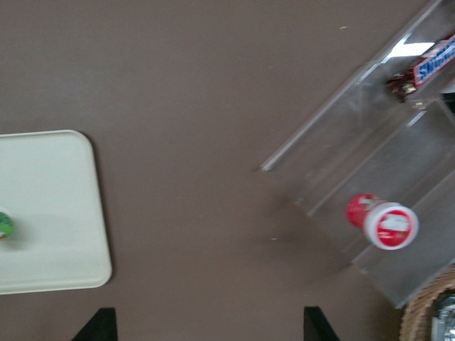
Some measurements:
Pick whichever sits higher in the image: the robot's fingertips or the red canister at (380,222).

the red canister at (380,222)

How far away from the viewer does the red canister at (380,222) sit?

0.365 meters

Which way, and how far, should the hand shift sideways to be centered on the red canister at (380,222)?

right: 0.180 meters

